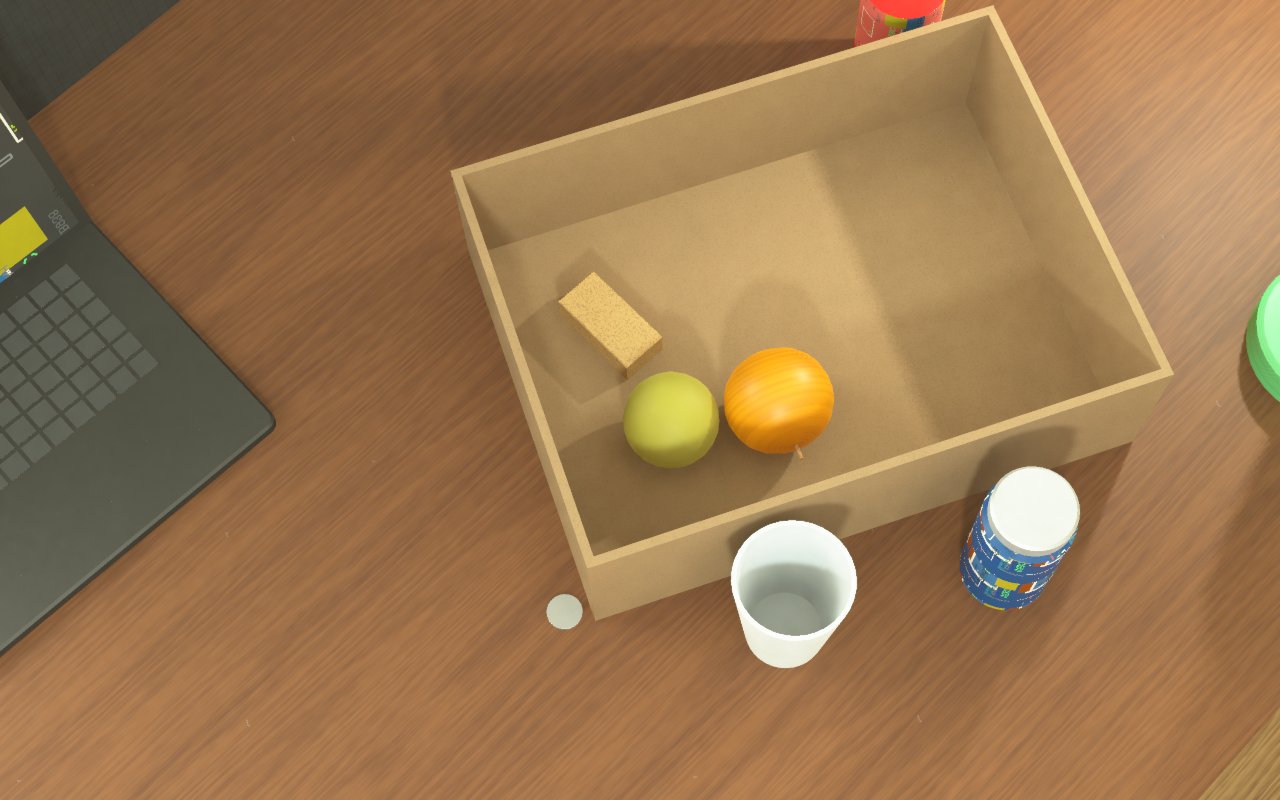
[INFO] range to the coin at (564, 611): 1.29 meters.
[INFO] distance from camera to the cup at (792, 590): 1.29 meters.
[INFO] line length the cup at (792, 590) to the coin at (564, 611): 0.16 meters.
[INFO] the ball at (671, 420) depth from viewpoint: 1.28 meters.
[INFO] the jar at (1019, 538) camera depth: 1.17 meters.
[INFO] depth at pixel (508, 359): 1.33 meters.
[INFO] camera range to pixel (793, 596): 1.29 meters.
